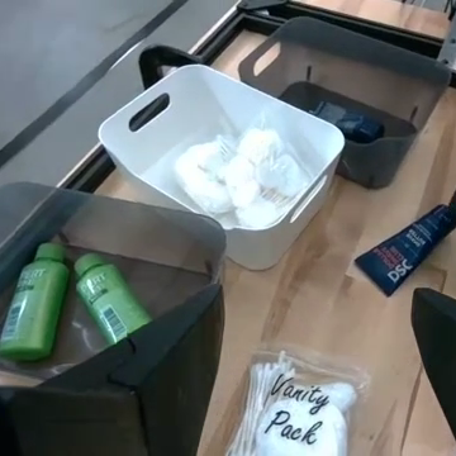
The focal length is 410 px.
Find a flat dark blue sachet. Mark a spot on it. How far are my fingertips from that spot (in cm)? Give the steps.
Where the fingertips would meet: at (320, 304), depth ≈ 11.0 cm
Flat dark blue sachet: at (408, 246), depth ≈ 38.0 cm
Forward = object depth - fingertip depth = 38.0 - 11.0 = 27.0 cm
Right of the fingertips ≈ 10.7 cm
Down from the fingertips ≈ -0.6 cm
Straight-line distance = √(forward² + right² + down²) = √(27.0² + 10.7² + (-0.6)²) = 29.0 cm
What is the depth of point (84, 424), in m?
0.046
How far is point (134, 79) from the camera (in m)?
1.802
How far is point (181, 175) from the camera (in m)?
0.399
